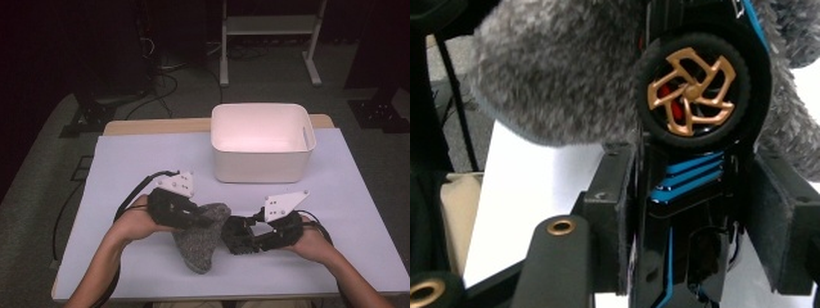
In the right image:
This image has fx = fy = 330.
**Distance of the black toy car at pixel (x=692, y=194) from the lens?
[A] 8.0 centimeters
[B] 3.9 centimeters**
[A]

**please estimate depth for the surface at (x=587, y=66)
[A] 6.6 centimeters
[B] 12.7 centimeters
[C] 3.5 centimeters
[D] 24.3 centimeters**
[B]

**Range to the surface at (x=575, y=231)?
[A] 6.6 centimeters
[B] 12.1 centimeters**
[A]

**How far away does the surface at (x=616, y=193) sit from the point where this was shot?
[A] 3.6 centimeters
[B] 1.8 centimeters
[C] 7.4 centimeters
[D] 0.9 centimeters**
[C]

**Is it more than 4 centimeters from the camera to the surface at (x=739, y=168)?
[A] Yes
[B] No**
[A]

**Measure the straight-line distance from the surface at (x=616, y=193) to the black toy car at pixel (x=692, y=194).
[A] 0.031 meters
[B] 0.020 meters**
[B]

